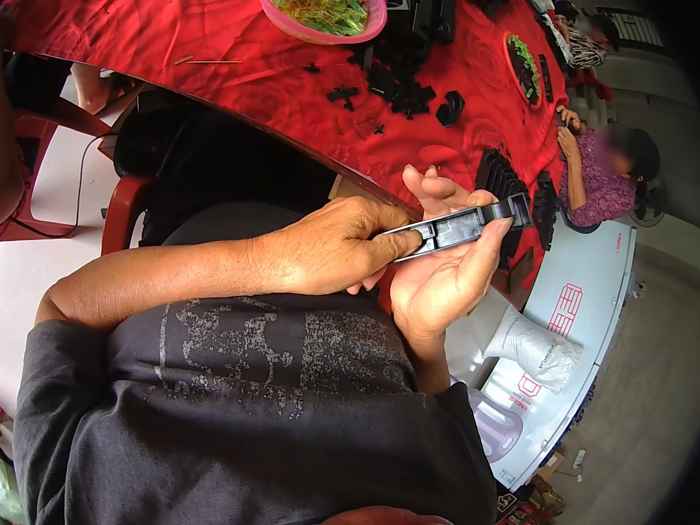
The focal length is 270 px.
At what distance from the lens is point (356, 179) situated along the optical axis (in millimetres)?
339

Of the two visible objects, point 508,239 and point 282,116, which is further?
point 508,239

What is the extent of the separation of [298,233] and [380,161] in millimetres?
219

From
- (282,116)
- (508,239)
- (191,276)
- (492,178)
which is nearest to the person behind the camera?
(191,276)

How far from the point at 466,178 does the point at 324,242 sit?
14.75 inches

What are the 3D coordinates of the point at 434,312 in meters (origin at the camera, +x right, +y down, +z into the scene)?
(0.064, 0.037, 0.193)

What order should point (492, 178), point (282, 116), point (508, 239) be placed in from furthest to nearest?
1. point (508, 239)
2. point (492, 178)
3. point (282, 116)

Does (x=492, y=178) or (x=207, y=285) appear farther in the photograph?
(x=492, y=178)

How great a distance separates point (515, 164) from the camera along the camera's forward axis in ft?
1.68

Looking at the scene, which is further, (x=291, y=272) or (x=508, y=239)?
(x=508, y=239)

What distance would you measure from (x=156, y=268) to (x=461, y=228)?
0.24m

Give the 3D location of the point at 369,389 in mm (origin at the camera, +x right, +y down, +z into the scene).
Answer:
(17, 95, 186)

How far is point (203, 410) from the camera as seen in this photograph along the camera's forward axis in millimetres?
108

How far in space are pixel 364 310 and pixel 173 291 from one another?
0.17 meters

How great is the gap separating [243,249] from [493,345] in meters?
1.92

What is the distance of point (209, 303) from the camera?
0.567 ft

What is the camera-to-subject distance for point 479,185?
448 mm

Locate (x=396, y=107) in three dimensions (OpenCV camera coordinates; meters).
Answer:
(0.072, -0.221, 0.335)

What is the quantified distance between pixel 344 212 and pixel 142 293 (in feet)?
0.53

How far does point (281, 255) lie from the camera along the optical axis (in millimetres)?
170

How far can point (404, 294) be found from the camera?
0.23 m

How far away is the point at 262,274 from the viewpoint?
169 millimetres

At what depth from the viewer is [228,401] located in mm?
116
